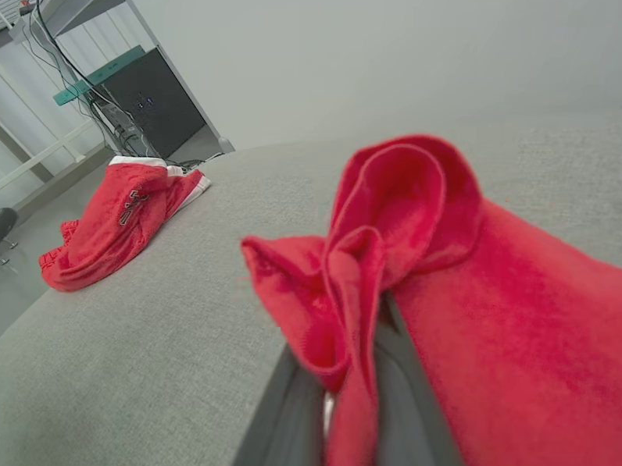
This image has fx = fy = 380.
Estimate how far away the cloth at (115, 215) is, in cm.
41.6
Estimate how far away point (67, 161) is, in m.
2.616
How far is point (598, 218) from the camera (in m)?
0.203
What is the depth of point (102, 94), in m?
1.738
